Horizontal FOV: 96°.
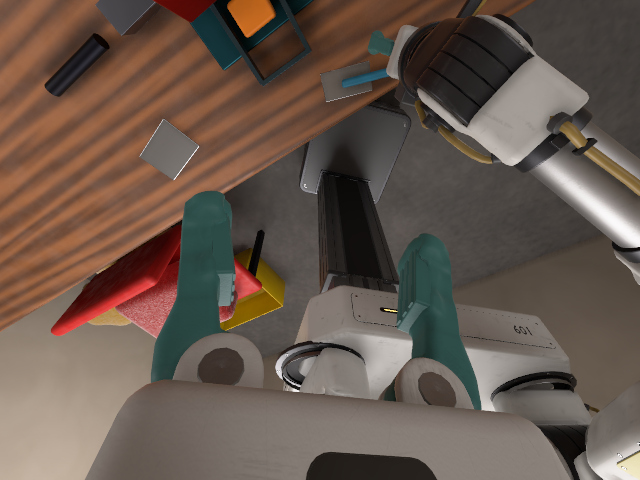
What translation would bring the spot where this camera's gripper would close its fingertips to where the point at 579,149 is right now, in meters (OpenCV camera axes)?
(0.167, -0.056, 0.063)

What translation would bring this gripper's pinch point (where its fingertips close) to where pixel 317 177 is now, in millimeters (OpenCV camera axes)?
(-12, -287, 1219)

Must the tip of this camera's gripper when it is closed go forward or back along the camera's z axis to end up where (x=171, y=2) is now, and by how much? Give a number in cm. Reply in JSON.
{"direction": "forward", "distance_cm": 25.4}

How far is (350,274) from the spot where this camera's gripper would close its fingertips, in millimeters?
715

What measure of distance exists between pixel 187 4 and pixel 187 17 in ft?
0.085

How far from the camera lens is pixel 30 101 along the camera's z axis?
1.791 feet

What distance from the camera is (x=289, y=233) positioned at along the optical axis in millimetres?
1847

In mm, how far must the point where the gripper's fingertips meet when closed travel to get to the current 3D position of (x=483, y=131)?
163

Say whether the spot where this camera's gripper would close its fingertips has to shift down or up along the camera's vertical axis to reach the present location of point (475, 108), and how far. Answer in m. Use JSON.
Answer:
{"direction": "up", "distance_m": 0.092}

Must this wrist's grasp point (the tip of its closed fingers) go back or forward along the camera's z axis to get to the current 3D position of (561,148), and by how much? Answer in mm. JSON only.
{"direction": "forward", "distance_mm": 67}

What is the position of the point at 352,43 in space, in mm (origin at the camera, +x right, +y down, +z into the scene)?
(56, -339, 499)

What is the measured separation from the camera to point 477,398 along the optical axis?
7.2cm

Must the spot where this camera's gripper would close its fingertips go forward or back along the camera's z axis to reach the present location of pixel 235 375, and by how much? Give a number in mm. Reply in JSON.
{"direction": "back", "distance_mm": 63}

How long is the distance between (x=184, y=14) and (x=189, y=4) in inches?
0.72

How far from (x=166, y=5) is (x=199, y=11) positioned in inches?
2.25

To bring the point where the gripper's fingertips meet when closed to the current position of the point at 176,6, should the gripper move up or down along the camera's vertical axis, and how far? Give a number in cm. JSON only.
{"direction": "up", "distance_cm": 31.1}

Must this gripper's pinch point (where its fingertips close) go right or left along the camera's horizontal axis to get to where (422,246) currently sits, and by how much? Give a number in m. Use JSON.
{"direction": "right", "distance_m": 0.040}

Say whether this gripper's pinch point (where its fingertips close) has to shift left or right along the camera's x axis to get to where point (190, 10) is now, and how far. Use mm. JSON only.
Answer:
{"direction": "left", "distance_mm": 184}

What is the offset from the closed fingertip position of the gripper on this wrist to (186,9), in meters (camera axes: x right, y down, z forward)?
(-0.187, -0.319, 0.281)

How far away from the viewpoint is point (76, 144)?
598 mm
